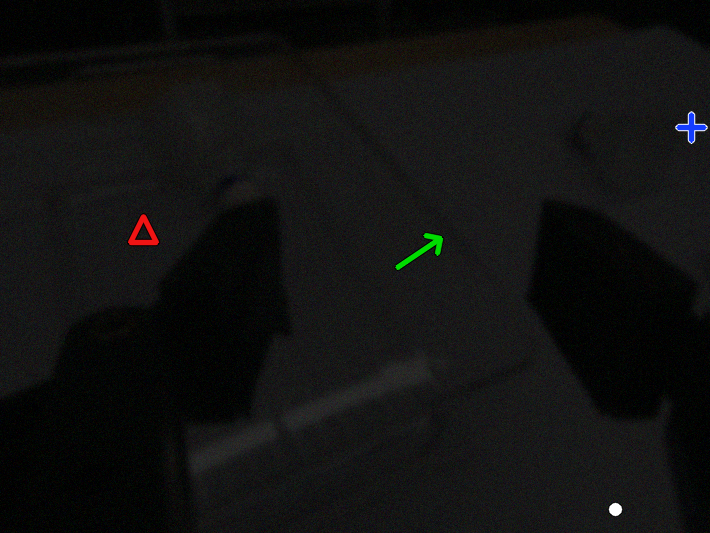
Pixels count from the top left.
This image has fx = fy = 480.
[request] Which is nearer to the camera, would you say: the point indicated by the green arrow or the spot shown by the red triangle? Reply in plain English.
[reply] Should be the point indicated by the green arrow.
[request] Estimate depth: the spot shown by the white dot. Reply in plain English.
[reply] Looks like 194 millimetres.
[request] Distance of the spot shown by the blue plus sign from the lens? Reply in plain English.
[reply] Roughly 421 millimetres.
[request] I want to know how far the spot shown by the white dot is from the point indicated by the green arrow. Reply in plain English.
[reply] The distance is about 136 millimetres.
